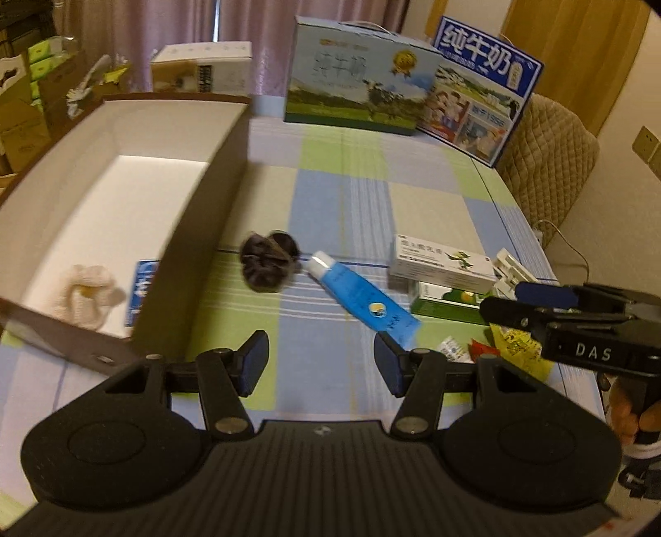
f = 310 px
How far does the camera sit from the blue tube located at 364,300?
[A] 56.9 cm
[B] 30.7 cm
B
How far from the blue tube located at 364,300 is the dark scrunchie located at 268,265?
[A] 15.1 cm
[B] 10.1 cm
B
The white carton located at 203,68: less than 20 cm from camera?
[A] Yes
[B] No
B
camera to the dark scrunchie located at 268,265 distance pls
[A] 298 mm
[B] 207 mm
A
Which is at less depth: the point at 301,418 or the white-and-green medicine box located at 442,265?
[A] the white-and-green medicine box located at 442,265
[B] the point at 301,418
B
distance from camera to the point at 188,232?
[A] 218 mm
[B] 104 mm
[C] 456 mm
A
